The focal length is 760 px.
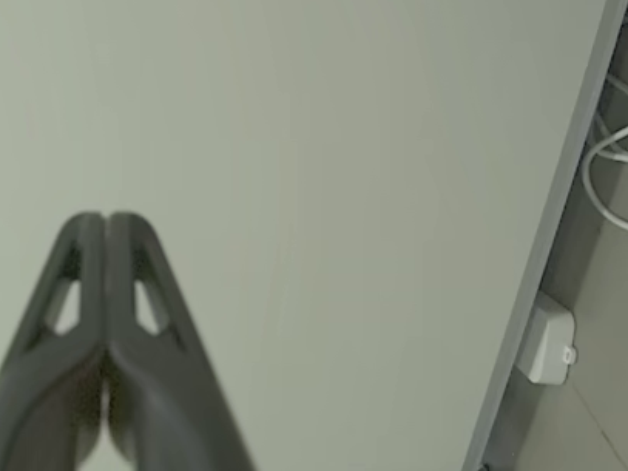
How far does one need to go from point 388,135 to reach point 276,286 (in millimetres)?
207

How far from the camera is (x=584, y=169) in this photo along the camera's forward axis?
940 mm

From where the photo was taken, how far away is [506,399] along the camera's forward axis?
1131 millimetres

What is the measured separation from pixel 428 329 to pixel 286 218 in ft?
0.761

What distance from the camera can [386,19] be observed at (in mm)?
730

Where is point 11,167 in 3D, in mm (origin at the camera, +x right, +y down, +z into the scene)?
(-304, -68, 722)

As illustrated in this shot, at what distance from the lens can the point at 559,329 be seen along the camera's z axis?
98.1cm

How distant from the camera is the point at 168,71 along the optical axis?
70.9 centimetres

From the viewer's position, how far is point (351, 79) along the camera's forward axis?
29.67 inches

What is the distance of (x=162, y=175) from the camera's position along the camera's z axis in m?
0.764

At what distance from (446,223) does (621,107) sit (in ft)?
0.701

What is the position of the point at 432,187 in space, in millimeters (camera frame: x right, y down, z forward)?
(117, -51, 837)

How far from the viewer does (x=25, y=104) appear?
27.25 inches

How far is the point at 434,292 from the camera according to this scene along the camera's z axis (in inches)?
35.79

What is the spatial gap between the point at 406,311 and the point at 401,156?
0.198 meters

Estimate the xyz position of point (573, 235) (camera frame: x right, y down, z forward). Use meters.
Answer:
(0.289, -0.002, 0.973)

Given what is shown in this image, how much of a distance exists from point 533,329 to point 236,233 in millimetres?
395

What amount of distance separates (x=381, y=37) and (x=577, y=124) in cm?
22.6
